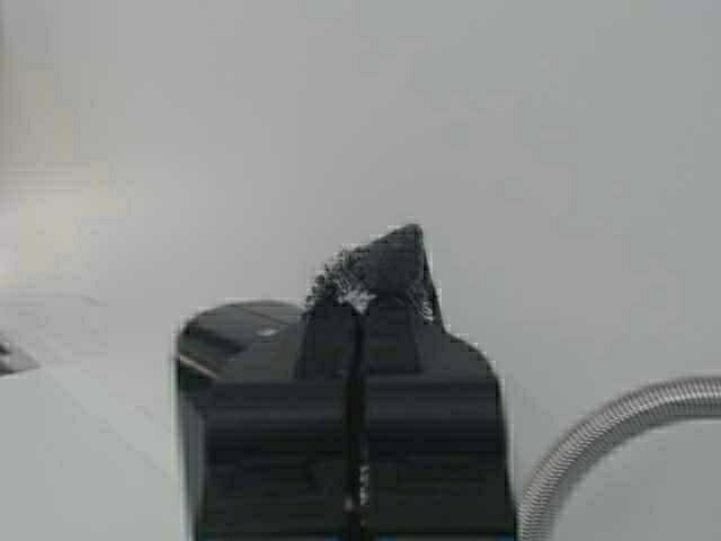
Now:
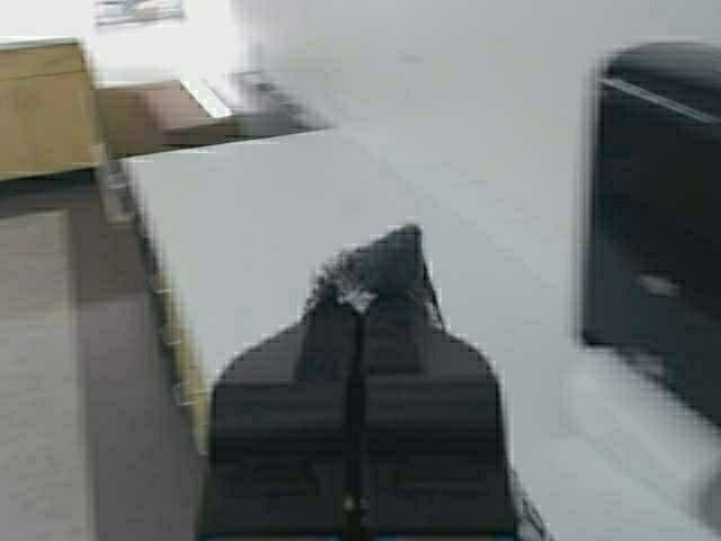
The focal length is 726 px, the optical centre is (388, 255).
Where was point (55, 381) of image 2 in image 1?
out of view
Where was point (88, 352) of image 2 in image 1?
out of view
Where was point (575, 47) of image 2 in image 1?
[198, 295]
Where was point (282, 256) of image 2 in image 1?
out of view
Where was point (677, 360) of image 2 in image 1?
out of view
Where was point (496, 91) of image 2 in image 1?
[153, 334]
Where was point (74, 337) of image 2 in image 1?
out of view
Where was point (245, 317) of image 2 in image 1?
out of view
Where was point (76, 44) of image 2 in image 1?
out of view
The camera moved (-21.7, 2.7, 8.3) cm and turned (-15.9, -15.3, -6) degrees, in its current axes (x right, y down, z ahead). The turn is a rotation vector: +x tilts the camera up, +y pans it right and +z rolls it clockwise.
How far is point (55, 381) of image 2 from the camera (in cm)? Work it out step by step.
Match in image 1: out of view, so can't triangulate
Depth ≈ 217.9 cm
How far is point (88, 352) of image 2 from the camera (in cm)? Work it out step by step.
Match in image 1: out of view, so can't triangulate
Depth ≈ 231.0 cm
